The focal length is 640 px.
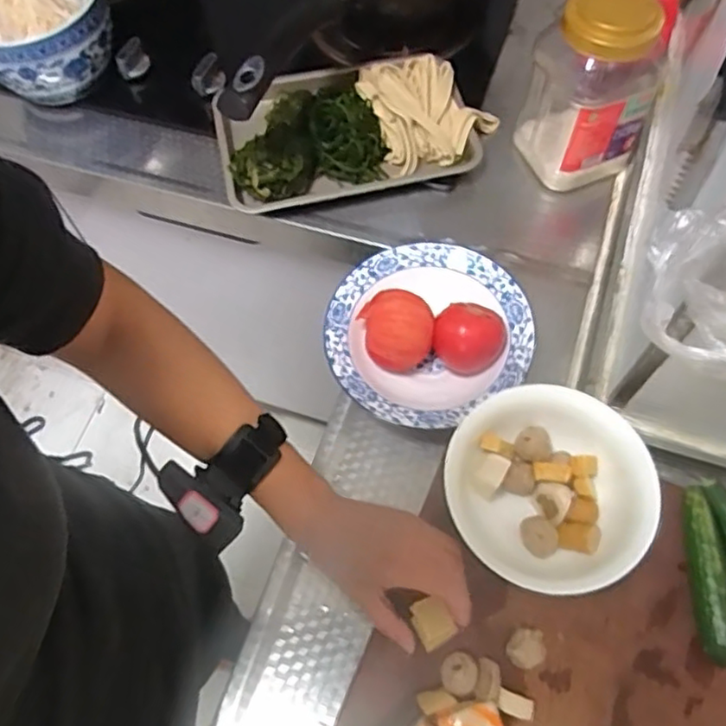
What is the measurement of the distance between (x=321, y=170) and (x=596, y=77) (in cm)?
28.7

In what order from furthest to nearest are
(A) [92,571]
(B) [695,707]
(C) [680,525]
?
1. (C) [680,525]
2. (B) [695,707]
3. (A) [92,571]

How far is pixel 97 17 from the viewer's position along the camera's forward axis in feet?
2.249

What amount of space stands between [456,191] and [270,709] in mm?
626

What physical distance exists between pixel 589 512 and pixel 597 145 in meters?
0.371

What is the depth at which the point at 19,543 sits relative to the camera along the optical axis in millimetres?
264

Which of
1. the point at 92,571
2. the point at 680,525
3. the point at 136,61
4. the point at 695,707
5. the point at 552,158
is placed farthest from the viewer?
the point at 136,61

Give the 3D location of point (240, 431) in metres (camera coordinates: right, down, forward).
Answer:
(-0.085, 0.048, 0.445)

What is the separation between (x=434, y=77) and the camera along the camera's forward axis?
0.682 m

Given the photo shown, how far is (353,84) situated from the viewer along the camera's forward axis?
2.365ft

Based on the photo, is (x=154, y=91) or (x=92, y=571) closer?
(x=92, y=571)

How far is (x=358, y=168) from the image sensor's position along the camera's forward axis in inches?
26.17

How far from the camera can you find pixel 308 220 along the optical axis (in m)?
0.665

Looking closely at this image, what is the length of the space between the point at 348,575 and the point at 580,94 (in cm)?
46.7

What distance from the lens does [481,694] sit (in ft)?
1.434

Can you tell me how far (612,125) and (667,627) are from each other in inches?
17.83

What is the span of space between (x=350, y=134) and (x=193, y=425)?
368 millimetres

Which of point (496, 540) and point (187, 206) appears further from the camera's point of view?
point (187, 206)

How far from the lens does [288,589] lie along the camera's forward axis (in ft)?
2.564

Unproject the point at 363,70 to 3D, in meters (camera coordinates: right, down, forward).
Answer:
(0.000, -0.325, 0.708)

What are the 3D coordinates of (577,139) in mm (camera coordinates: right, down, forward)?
(206, -214, 613)

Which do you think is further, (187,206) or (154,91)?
(154,91)

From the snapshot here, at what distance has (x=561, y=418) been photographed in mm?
492
